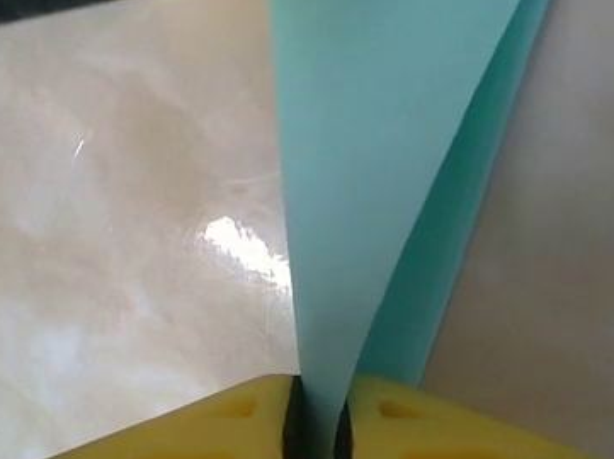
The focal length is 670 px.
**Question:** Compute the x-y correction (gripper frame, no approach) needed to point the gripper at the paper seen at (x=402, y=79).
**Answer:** Right: 1.0 centimetres / up: 4.4 centimetres

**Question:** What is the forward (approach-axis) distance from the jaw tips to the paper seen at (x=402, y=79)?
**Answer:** About 1.3 centimetres

